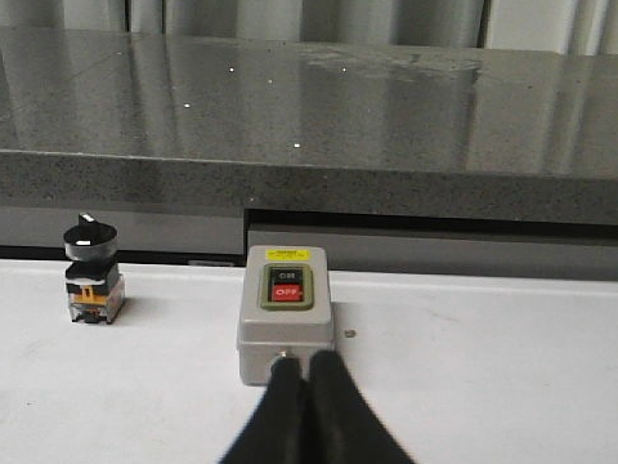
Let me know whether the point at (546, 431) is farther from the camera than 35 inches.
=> No
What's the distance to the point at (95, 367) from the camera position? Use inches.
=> 16 inches
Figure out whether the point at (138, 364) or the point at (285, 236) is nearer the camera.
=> The point at (138, 364)
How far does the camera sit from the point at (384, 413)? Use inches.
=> 15 inches
